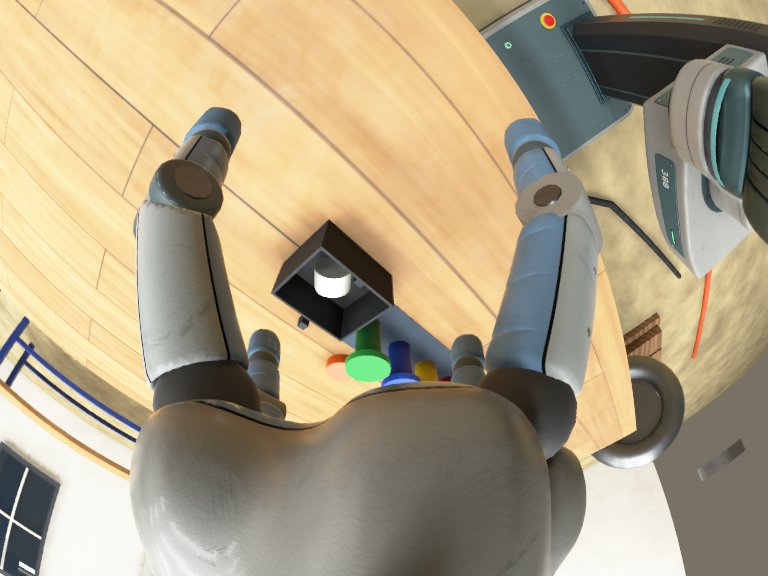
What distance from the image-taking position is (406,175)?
315mm

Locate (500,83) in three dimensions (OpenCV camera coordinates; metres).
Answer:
(0.116, -0.204, 0.249)

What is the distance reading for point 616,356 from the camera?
549mm

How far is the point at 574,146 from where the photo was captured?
2.481 feet

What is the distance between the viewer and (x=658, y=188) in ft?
0.953

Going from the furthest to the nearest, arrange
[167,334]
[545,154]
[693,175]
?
[693,175]
[545,154]
[167,334]

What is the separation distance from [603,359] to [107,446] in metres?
6.361

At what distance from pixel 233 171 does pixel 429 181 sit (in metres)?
0.219

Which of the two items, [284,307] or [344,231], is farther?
[284,307]

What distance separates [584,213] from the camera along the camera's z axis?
6.6cm

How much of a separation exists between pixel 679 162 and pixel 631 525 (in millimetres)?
6195

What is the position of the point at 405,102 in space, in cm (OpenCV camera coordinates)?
(2.1, -18.1, 26.6)

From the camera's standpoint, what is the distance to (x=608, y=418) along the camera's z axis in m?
0.784

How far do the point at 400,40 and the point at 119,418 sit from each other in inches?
138.78

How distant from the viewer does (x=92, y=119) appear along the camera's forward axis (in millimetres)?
228

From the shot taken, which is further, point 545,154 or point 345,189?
point 345,189

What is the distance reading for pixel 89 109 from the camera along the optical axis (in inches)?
8.61

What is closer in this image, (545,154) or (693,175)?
(545,154)

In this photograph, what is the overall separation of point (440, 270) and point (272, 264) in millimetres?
218

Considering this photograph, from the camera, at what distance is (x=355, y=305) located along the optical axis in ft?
1.356

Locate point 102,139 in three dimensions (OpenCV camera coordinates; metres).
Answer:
(-0.362, -0.191, 0.249)

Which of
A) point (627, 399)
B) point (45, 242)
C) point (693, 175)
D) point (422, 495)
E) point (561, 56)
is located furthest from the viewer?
point (627, 399)

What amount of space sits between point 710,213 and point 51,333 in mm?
1406
